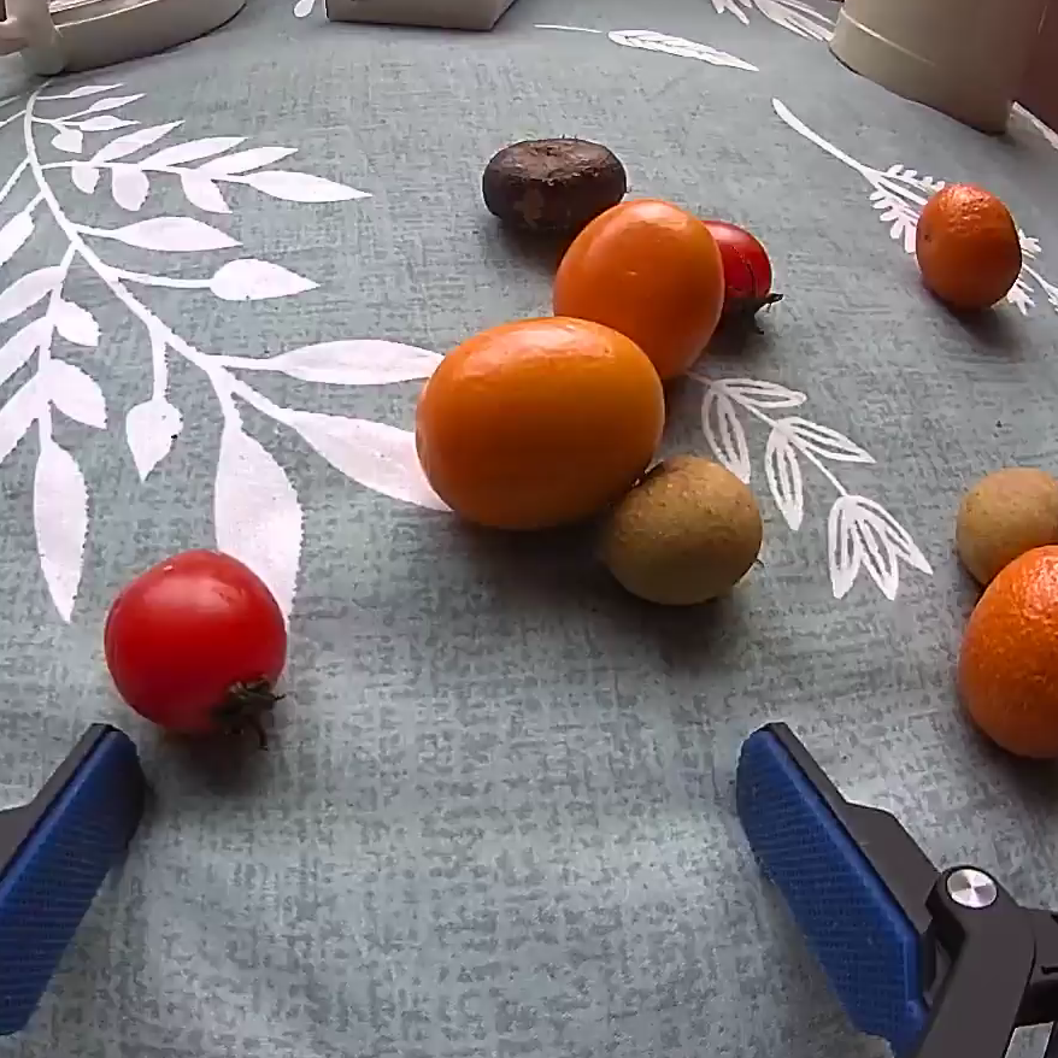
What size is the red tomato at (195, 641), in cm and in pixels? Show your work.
True span: about 2.8 cm
Edge pixels: (195, 551), (195, 733)
Apparent span = 733 - 551 = 182 px
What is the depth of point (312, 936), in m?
0.094
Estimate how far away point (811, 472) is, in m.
0.146
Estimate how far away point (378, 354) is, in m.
0.167
